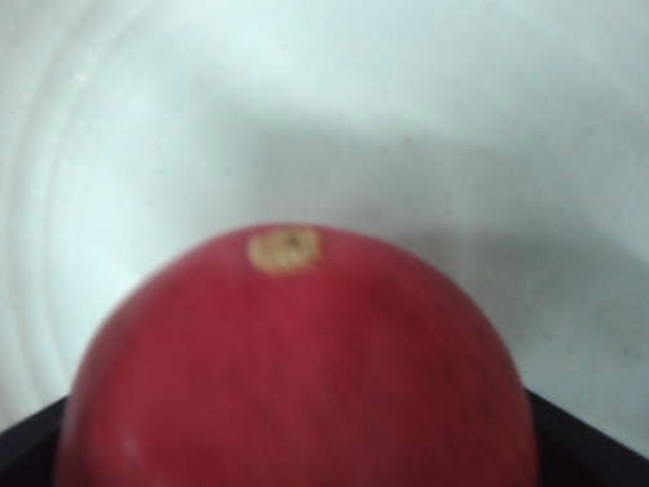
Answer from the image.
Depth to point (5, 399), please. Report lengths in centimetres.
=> 14.7 centimetres.
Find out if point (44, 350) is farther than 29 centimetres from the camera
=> No.
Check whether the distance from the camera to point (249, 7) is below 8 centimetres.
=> No.
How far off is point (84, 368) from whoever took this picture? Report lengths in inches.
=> 3.4 inches.
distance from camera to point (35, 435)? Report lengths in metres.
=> 0.094 metres.
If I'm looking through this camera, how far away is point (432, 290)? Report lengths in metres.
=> 0.102 metres.
